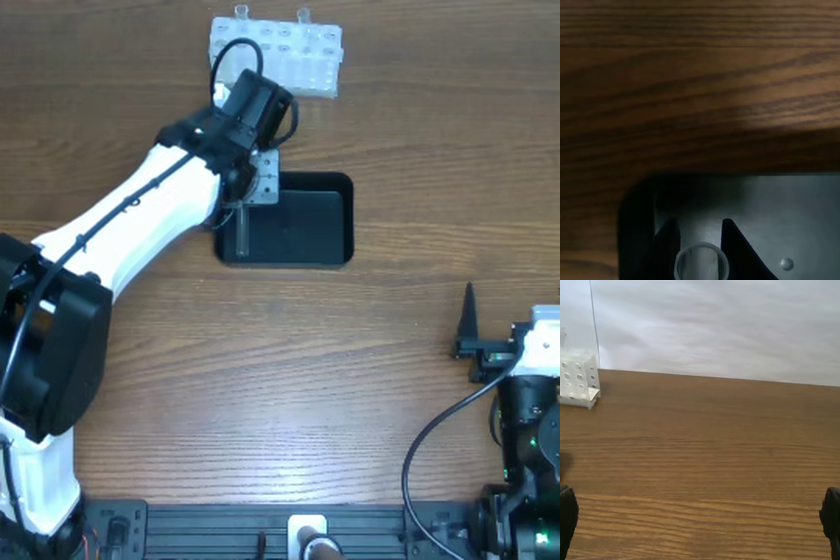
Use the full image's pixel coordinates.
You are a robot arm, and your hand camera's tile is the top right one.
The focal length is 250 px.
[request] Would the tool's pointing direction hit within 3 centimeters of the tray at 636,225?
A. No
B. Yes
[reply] A
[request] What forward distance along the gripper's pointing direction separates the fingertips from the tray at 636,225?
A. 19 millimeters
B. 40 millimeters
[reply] B
